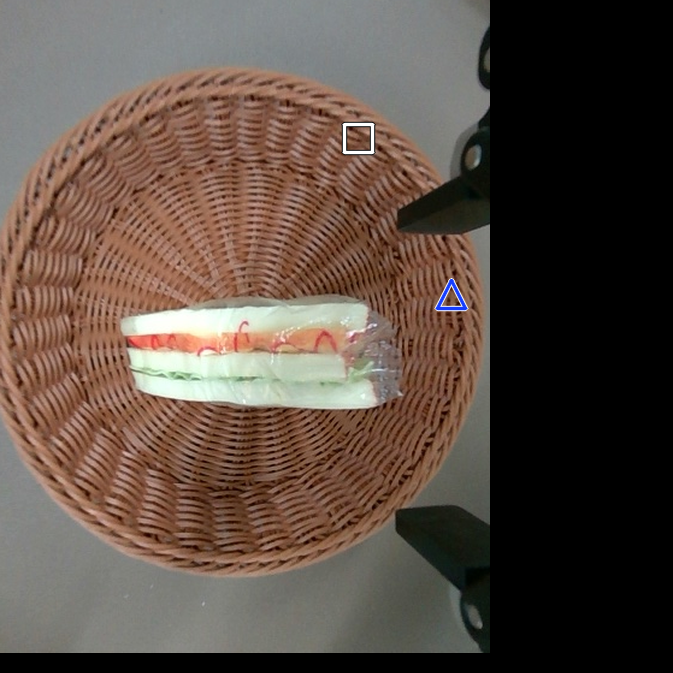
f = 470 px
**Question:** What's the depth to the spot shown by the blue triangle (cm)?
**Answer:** 30.0 cm

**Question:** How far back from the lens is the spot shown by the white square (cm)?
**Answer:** 28.3 cm

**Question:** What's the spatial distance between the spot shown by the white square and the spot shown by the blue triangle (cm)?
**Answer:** 11.5 cm

